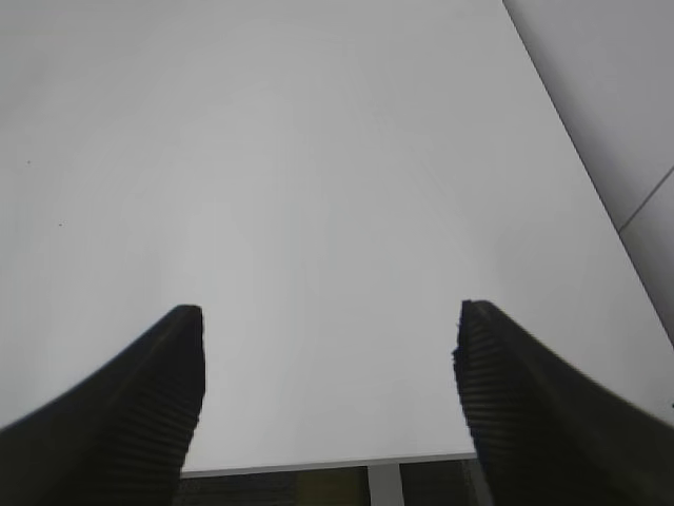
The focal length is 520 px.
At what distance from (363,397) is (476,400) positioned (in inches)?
9.79

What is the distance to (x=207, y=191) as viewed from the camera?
44.3cm

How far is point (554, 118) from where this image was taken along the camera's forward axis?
20.69 inches

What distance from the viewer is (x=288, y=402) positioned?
13.42 inches

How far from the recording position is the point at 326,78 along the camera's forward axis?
0.542 meters

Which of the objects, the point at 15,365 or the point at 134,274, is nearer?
the point at 15,365

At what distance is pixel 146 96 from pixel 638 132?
1.512 feet

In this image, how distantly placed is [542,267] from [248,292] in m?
0.233

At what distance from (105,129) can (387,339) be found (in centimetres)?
32.2

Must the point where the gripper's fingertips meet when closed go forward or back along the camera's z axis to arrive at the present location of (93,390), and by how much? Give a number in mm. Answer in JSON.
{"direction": "back", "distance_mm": 39}

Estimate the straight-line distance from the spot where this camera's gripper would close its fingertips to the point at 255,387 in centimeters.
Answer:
24.4

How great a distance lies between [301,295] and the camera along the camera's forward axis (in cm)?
38.9

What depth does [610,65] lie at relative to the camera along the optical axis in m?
0.502

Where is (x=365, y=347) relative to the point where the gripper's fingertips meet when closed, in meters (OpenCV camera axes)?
(0.020, 0.055, 0.246)

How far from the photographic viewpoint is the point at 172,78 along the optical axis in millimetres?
526

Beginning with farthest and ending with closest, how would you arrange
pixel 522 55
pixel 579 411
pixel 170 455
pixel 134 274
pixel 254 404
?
pixel 522 55
pixel 134 274
pixel 254 404
pixel 170 455
pixel 579 411

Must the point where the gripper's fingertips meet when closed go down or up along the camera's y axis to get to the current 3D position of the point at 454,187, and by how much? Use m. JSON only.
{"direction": "up", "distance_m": 0.067}

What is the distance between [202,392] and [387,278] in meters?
0.292

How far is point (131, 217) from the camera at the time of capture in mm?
423

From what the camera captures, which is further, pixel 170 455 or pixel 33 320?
pixel 33 320

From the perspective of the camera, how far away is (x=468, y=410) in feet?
0.374

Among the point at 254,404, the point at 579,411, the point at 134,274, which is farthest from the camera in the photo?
the point at 134,274

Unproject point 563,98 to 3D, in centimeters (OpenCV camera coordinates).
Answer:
(25.1, -15.1, 58.2)

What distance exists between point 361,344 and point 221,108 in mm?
277

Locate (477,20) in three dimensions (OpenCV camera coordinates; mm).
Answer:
(166, -256, 626)

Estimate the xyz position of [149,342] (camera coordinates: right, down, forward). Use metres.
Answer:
(-0.036, 0.020, 0.097)

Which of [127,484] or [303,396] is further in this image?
[303,396]
